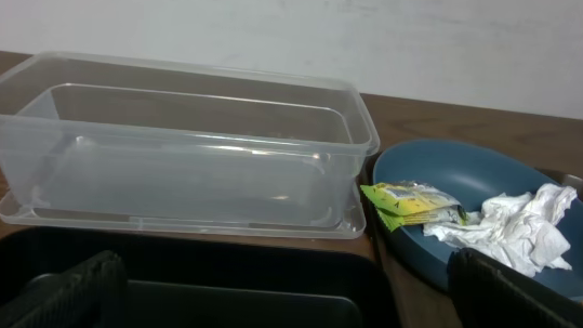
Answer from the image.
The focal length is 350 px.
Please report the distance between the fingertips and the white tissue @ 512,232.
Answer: It measures 12.0 inches.
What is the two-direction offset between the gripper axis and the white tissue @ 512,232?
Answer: It's 8.1 inches right and 5.4 inches down in the gripper's frame.
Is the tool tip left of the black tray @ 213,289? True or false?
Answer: False
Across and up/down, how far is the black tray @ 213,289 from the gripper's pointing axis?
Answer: Aligning the claw with the black tray @ 213,289 in gripper coordinates takes 2.1 inches left and 5.7 inches down.
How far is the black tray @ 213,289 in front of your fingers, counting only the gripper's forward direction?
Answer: Close to 4.8 inches.
